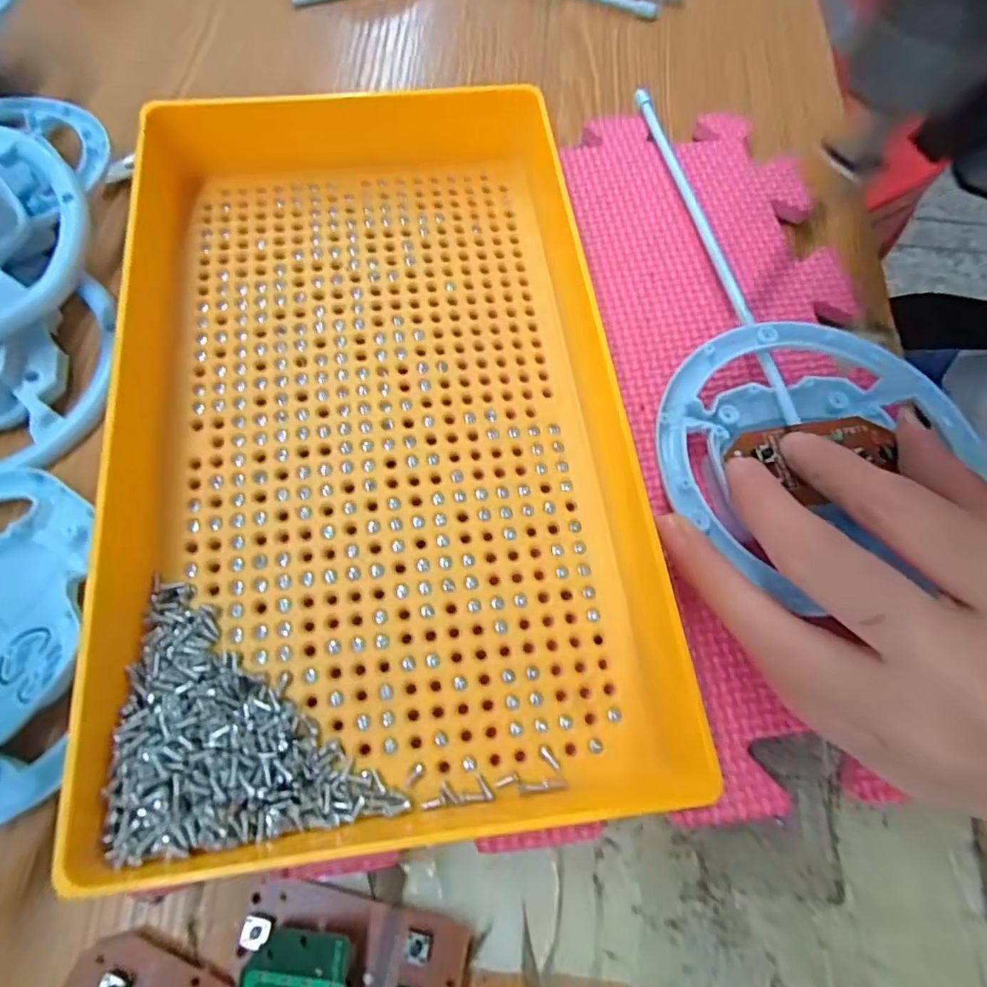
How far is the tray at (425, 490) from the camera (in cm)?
18.8
